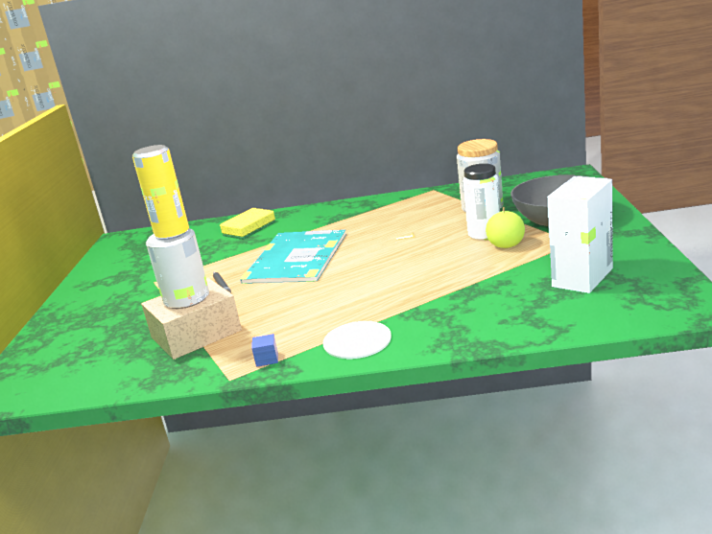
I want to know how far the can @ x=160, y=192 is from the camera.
1.07 m.
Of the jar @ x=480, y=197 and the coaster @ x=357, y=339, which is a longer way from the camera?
The jar.
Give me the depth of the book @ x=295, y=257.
1.40 m.
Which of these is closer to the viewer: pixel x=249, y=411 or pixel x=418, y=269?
Pixel x=418, y=269.
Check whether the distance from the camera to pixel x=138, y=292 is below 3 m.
Yes.
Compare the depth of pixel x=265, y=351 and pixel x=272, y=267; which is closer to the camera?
Pixel x=265, y=351.
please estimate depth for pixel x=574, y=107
1.69 m.
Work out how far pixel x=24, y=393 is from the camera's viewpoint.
1.10 m.
